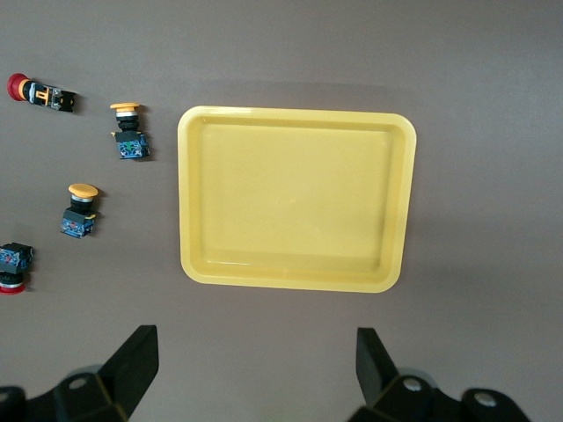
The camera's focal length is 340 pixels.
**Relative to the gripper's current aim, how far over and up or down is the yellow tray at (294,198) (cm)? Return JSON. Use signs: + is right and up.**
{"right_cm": 3.0, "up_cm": 3.9}

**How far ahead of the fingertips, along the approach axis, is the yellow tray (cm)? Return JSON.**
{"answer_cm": 36.6}

